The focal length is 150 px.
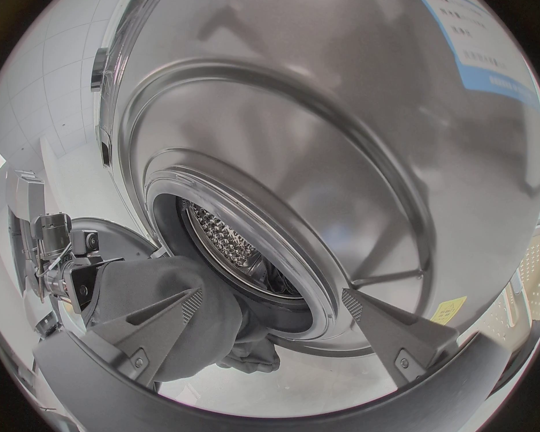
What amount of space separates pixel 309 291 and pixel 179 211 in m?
0.27

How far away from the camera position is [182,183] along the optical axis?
0.330 feet

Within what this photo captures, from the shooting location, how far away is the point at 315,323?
130 mm

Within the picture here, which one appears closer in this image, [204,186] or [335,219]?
[335,219]

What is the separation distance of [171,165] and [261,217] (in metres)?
0.09

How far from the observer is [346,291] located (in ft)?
0.28

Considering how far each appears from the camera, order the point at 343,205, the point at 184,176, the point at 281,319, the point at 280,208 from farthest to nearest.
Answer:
the point at 281,319 → the point at 184,176 → the point at 280,208 → the point at 343,205

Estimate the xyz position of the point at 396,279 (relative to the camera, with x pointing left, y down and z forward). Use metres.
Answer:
(-0.067, 0.034, 0.062)

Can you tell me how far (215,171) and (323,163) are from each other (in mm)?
60

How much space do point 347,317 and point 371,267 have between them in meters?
0.07

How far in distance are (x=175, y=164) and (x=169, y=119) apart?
0.04 meters

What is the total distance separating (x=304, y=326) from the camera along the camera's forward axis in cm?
19.2

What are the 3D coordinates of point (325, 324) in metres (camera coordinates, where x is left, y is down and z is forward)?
(-0.055, 0.107, 0.123)

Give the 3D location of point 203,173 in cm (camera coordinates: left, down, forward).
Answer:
(4.2, -2.7, 8.8)

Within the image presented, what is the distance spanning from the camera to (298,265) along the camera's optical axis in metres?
0.09

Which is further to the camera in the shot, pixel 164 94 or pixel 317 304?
pixel 317 304

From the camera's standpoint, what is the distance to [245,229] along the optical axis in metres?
0.09

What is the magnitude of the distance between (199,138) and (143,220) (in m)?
0.30

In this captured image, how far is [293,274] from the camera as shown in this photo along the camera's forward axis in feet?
0.32

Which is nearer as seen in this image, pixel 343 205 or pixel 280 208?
pixel 343 205

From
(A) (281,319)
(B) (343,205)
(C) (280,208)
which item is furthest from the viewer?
(A) (281,319)

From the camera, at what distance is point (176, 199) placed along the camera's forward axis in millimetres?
230

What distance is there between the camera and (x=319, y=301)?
10.3cm
